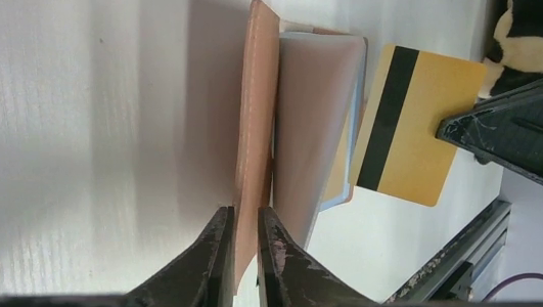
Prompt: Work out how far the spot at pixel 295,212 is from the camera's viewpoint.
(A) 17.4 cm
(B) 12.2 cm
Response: A

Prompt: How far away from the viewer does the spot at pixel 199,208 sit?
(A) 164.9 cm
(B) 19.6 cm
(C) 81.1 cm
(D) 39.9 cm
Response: B

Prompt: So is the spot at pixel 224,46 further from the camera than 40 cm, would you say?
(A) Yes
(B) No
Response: B

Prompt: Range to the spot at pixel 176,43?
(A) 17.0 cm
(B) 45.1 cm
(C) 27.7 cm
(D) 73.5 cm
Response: A

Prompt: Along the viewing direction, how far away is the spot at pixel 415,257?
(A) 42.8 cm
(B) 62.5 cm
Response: A

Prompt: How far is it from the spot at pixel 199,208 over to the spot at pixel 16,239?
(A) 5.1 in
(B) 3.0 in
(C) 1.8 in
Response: B

